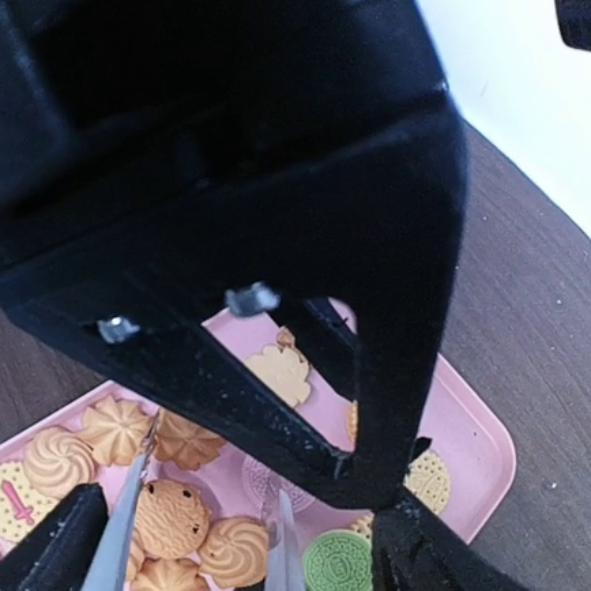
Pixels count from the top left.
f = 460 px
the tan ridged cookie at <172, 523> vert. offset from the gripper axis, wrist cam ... 118 mm down
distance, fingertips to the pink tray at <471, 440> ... 256 mm
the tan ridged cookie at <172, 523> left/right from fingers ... 32 mm to the left
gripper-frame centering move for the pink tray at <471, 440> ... 165 mm to the right, then 137 mm down
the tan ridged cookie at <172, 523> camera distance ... 207 mm
